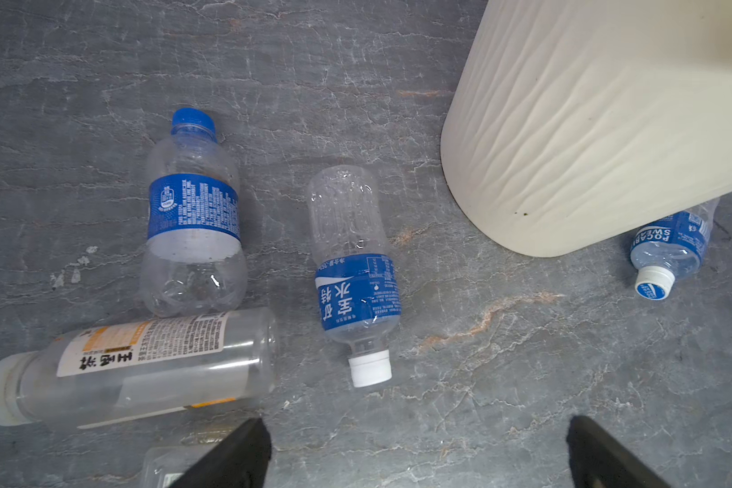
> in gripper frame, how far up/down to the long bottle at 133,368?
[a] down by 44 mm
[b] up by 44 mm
a
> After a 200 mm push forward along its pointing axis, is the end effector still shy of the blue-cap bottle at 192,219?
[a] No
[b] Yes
a
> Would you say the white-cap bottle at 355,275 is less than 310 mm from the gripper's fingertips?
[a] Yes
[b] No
a
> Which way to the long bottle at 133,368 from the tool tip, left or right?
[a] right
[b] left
b
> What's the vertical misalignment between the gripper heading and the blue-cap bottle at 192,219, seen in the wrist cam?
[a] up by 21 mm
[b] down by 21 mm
a
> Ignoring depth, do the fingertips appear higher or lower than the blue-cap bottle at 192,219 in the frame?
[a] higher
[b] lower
b
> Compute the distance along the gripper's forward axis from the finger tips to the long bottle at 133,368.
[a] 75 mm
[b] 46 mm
a
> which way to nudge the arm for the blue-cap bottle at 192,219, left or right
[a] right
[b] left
b
